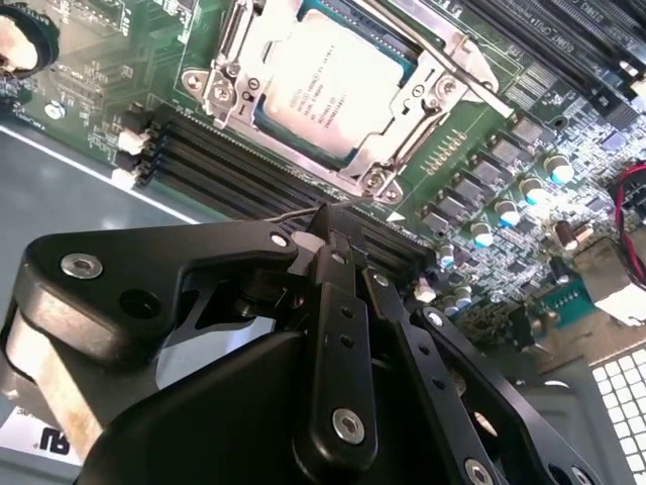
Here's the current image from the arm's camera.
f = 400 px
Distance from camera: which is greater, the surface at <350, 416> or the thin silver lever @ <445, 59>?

The thin silver lever @ <445, 59>.

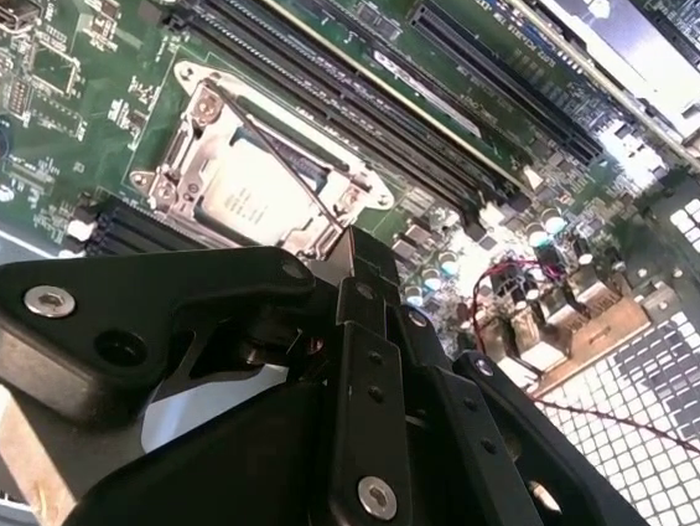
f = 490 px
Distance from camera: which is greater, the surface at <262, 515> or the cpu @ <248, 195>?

The cpu @ <248, 195>.

